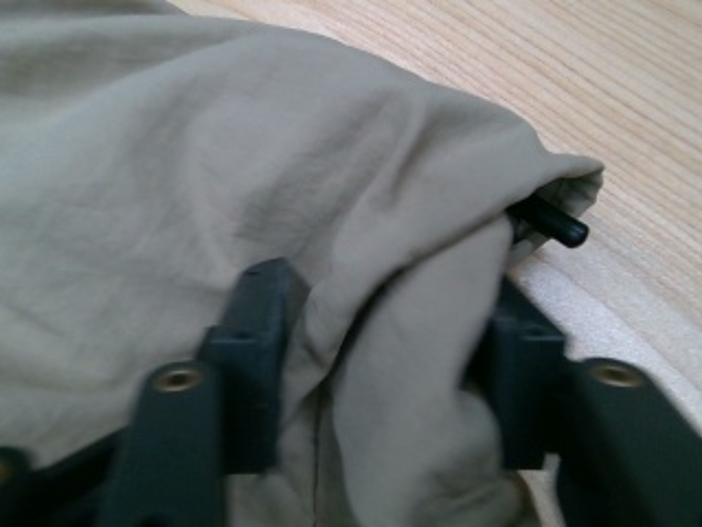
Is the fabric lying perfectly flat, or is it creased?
The fabric is creased and bunched into folds.
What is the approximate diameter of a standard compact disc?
A standard compact disc is approximately 12 centimetres in diameter.
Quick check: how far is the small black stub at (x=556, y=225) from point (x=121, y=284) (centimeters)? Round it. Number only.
9
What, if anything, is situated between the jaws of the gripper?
Greyish-beige fabric.
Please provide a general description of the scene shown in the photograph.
A piece of greyish-beige fabric lies in folds on a light surface with a wood-grain pattern. The dark jaws of a gripper are positioned on either side of a bunched section of the fabric, and a short black rod-like tip protrudes from beneath a fold.
